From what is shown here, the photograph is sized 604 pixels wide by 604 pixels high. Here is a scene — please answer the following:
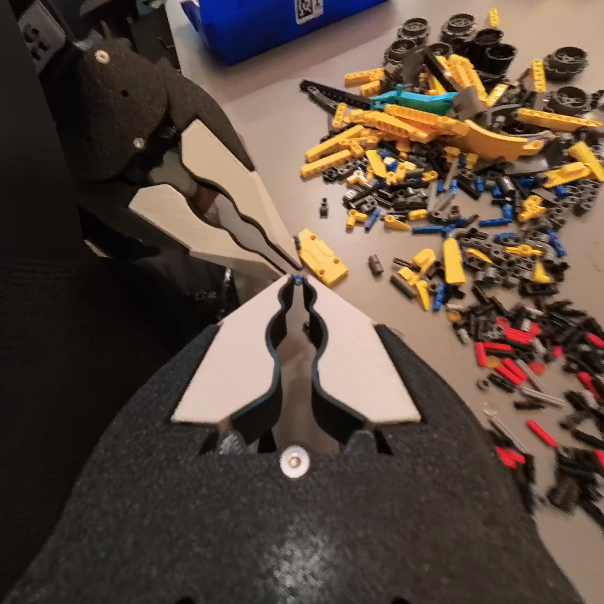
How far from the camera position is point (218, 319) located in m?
0.23

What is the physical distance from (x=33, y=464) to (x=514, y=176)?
384 mm

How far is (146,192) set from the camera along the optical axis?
5.67 inches

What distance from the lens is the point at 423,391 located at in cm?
7.2

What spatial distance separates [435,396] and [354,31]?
497mm

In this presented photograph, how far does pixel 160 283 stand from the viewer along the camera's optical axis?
255mm

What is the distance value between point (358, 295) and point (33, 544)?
22.6cm

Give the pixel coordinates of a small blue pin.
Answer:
[298, 281]

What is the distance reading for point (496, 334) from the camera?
179mm

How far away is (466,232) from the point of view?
20.9 centimetres

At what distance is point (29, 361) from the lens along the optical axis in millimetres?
162

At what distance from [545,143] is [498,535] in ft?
0.99

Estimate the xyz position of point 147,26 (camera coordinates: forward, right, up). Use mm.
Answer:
(839, -513, 911)

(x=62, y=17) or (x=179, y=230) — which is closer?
(x=179, y=230)

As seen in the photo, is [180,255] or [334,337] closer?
[334,337]

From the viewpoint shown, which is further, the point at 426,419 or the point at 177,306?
the point at 177,306

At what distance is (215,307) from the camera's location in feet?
0.77

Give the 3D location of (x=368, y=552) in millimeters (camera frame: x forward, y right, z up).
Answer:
(41, 11, -40)
